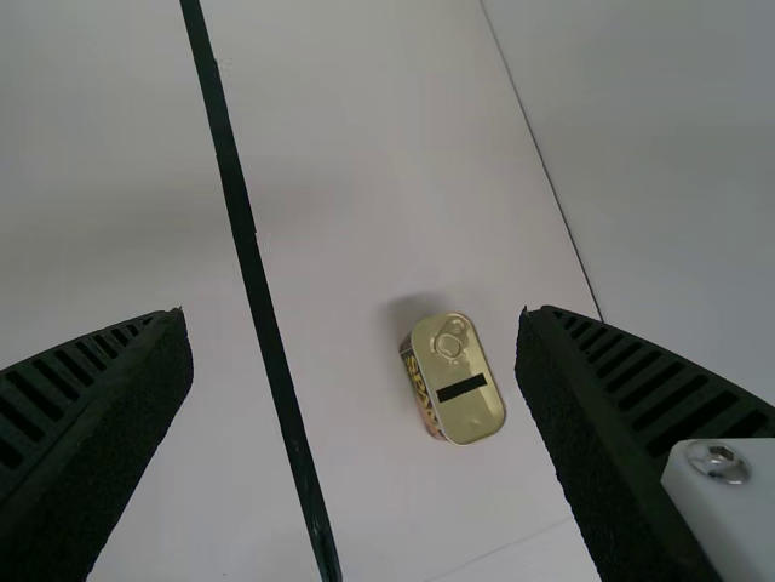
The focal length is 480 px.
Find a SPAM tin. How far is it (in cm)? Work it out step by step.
Pixel: (455, 391)
Opposite edges: (427, 318), (474, 440)
Size in pixels = sqrt((474 - 427)^2 + (440 - 318)^2) = 131 px
Physical size ≈ 9.9 cm
Depth = focal length * physical size / size in pixels = 480 * 9.9 / 131 = 36.3 cm
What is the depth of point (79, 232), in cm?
38.3
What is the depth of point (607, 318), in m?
0.46
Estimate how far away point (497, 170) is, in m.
0.48
